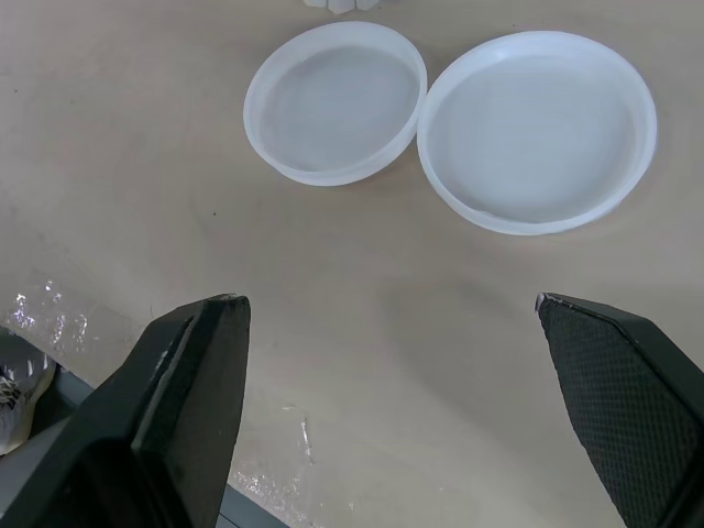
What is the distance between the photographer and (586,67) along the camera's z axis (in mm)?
130

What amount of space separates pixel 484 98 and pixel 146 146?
0.444ft

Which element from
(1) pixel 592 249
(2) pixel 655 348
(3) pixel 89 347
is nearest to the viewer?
(2) pixel 655 348

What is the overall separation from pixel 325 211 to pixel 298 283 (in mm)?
26

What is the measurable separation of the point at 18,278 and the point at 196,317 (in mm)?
151

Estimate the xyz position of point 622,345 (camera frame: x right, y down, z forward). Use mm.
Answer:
(45, 14, 71)

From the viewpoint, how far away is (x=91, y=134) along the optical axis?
7.45 inches

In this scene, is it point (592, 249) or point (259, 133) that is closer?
point (592, 249)

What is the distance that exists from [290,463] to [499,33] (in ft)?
0.51

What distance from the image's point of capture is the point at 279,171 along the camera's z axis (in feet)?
0.49

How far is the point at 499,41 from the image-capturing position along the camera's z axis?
141 mm

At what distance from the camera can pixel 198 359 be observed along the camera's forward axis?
0.07 m

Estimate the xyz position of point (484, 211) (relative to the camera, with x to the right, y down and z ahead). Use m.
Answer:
(0.039, -0.016, 0.129)

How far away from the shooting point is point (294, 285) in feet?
0.46

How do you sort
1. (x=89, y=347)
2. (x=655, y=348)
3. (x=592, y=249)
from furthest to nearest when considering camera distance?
1. (x=89, y=347)
2. (x=592, y=249)
3. (x=655, y=348)

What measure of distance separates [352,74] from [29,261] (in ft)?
0.51

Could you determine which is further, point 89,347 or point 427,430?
point 89,347

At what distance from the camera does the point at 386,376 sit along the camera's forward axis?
0.12 metres

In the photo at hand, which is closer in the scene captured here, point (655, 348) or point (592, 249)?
point (655, 348)

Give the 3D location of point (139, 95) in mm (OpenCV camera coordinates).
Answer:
(-95, -75, 188)

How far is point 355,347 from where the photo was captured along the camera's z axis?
12.9 centimetres

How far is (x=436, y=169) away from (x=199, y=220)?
8.9 centimetres

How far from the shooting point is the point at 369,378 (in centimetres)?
12.6
